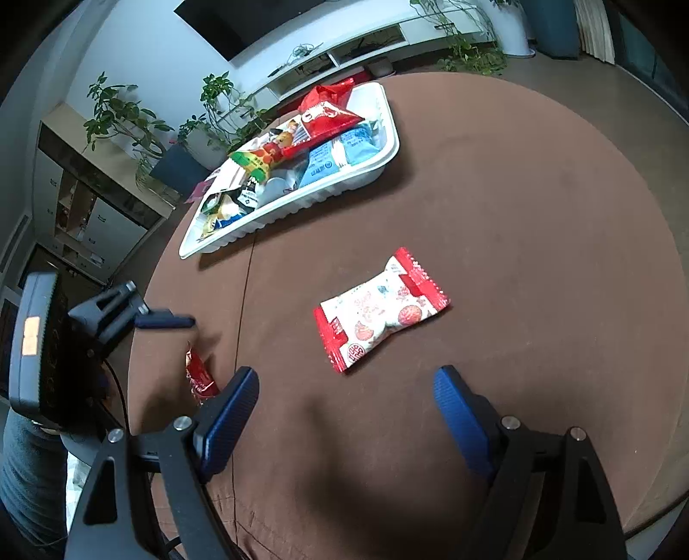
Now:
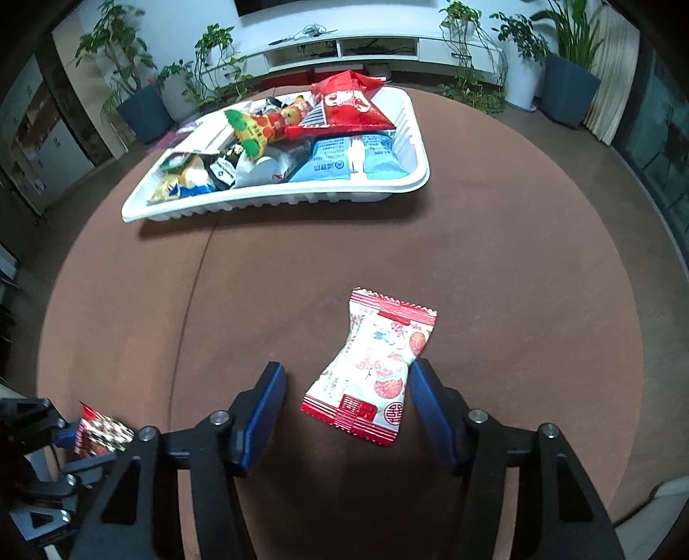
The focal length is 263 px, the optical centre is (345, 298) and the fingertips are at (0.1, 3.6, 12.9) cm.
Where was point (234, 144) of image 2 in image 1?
[250, 176]
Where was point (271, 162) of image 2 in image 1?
[277, 180]
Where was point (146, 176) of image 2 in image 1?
[192, 221]
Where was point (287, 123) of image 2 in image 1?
[282, 147]
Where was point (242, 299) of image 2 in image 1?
[280, 289]
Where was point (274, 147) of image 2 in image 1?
[280, 168]
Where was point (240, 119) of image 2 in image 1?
[243, 157]
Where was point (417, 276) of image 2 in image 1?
[410, 230]
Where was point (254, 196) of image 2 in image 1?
[272, 209]
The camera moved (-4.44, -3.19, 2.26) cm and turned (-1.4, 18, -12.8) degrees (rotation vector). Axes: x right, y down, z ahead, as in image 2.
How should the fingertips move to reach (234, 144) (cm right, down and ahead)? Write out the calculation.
Same point in image 1: (250, 176)
Lens distortion: too large to triangulate
Estimated depth ≈ 17.7 cm
Right of the camera ≈ -9.2 cm
Down from the camera ≈ -12.8 cm
From the fingertips = (right, down, depth) - fingertips = (-9.2, -12.8, 17.7) - (0.1, 3.6, 12.9) = (-9.3, -16.4, 4.8) cm
Would the fingertips close on that exact spot? no
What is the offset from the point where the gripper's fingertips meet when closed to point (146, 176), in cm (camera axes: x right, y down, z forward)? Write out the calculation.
Same point in image 1: (192, 221)
Lens distortion: too large to triangulate
Estimated depth ≈ 19.0 cm
Right of the camera ≈ -20.5 cm
Down from the camera ≈ -12.5 cm
From the fingertips = (right, down, depth) - fingertips = (-20.5, -12.5, 19.0) - (0.1, 3.6, 12.9) = (-20.6, -16.1, 6.1) cm
Would the fingertips close on that exact spot? no
